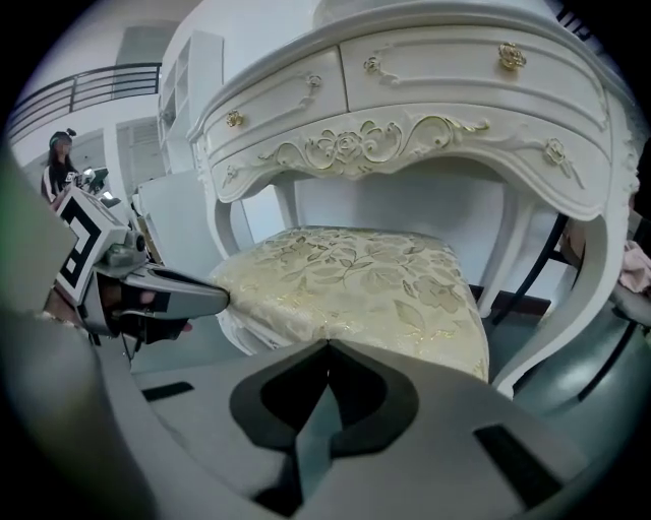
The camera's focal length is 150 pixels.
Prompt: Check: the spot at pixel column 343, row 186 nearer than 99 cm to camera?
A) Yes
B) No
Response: A

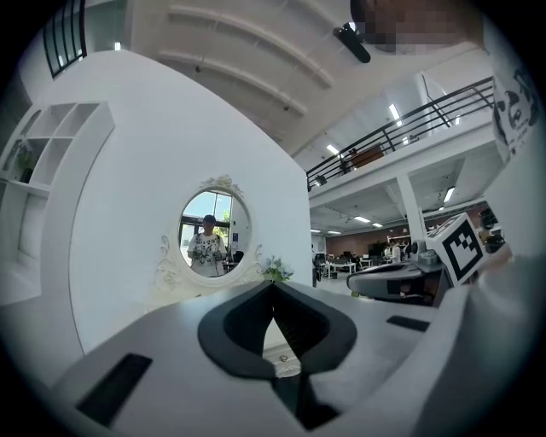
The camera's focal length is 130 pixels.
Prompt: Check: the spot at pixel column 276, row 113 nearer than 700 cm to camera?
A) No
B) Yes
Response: B

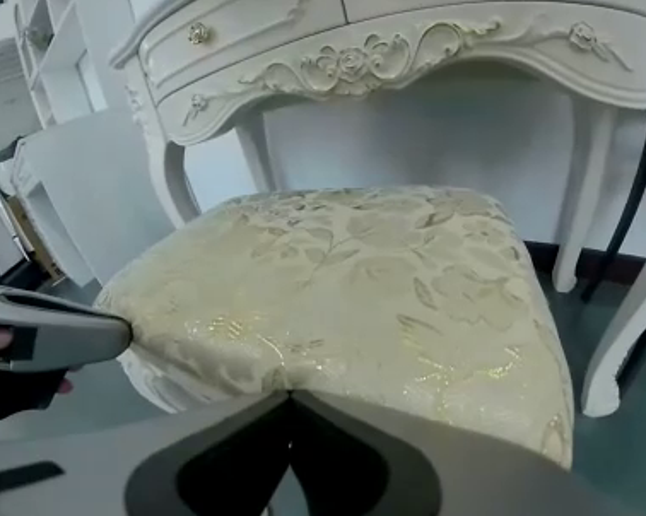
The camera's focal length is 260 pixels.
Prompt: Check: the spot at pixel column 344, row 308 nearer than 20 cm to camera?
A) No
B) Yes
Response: B

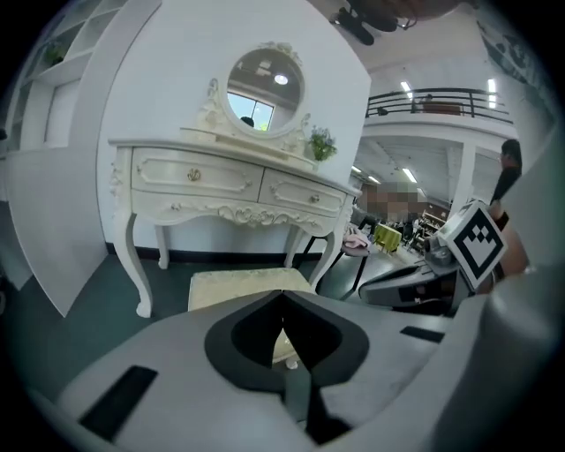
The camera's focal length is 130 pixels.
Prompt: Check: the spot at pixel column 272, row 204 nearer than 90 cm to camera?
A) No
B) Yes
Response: B

